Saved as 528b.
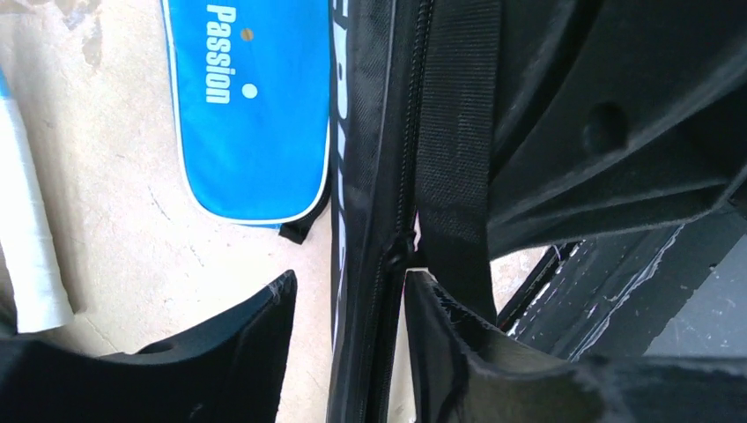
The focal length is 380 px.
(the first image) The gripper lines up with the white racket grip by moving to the left.
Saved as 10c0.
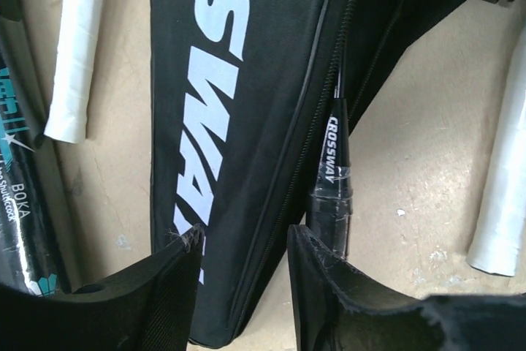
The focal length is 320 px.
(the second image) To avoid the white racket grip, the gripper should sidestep right.
